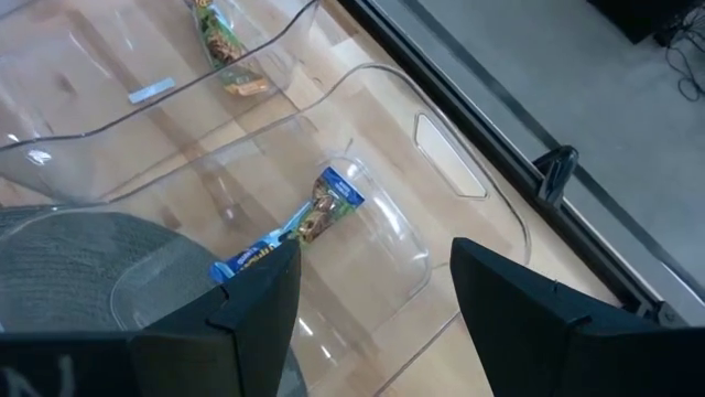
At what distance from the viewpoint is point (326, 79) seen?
1.198ft

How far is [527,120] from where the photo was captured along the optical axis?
1.670 m

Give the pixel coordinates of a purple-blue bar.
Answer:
[256, 251]

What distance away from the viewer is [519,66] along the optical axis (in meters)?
1.787

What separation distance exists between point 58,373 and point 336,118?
331 mm

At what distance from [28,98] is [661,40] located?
2.951 metres

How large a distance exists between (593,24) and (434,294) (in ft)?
8.033

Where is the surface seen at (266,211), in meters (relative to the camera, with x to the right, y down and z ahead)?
(-0.072, 0.011, 0.302)

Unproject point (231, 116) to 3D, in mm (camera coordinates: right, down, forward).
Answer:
(-108, -73, 325)

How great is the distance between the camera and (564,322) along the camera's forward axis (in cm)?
6.2

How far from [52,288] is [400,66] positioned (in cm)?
36.5

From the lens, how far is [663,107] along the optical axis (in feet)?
6.411

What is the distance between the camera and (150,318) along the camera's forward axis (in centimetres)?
25.2

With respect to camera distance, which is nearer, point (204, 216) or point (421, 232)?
point (204, 216)

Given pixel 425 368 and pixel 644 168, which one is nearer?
pixel 425 368

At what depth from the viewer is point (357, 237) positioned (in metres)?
0.314

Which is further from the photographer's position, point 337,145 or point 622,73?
point 622,73

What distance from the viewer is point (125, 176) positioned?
0.926 feet
